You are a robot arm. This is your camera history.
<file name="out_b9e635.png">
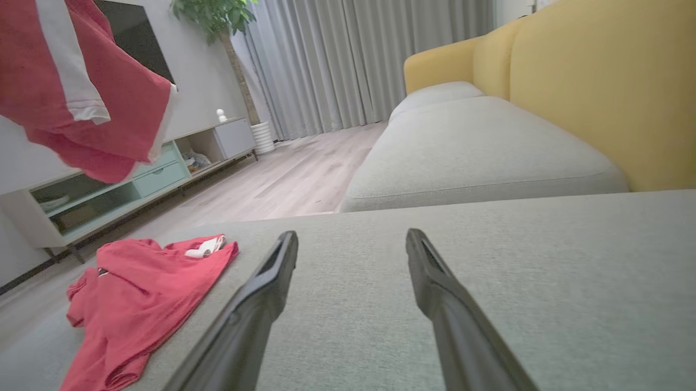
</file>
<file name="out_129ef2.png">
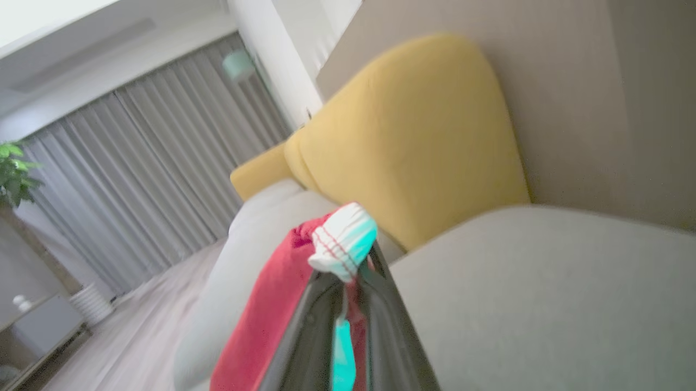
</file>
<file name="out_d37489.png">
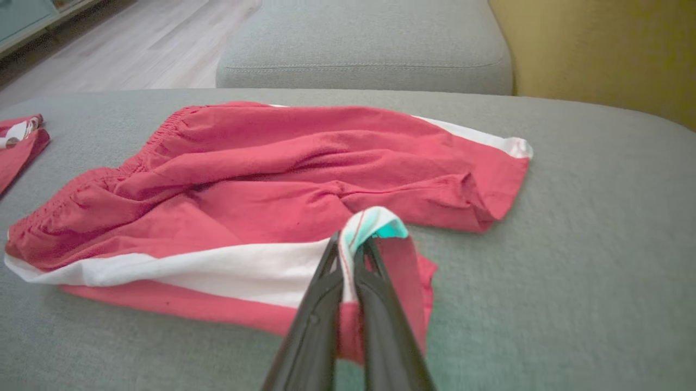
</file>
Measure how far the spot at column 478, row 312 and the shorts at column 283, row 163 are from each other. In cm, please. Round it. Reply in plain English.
roughly 17cm
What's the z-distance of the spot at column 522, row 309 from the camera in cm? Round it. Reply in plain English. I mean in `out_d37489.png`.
Somewhere near 16cm.
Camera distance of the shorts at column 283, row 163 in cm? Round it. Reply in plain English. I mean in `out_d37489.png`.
21cm or so.
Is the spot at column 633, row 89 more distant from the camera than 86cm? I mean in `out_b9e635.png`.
no
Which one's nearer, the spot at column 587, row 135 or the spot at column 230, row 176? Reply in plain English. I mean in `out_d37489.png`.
Going with the spot at column 230, row 176.
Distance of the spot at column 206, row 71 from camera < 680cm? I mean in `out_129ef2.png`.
yes
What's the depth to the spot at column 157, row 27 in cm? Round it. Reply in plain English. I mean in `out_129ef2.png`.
I'd estimate 274cm.
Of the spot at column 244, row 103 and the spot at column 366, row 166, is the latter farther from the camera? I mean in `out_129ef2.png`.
no
